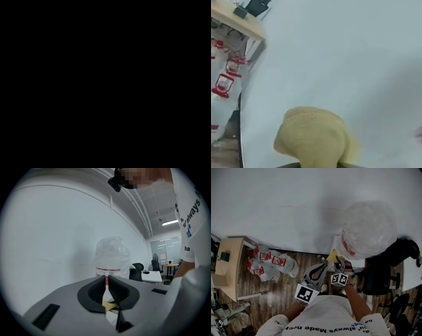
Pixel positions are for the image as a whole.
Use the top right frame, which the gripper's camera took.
Is the point at column 412, row 68 nearer the camera than the point at column 267, row 124, or is it the reverse? Reply in plain English. Answer: In the comparison between the point at column 412, row 68 and the point at column 267, row 124, the closer to the camera is the point at column 412, row 68.
Quick sanity check: the point at column 391, row 48 more than 8 in out from the camera? Answer: yes
Do you think the point at column 226, row 53 or the point at column 397, row 165 is closer to the camera? Reply in plain English. Answer: From the camera's viewpoint, the closer of the point at column 226, row 53 and the point at column 397, row 165 is the point at column 397, row 165.
From where this photo was taken, how far away is the point at column 387, row 89? Give it in inches. Reply in plain English. Answer: Seen from the camera, the point at column 387, row 89 lies at a depth of 13 in.
I'd like the distance from the camera to the point at column 416, row 93. Give it in inches. Reply in plain English. Answer: From where the picture was taken, the point at column 416, row 93 is about 11 in away.
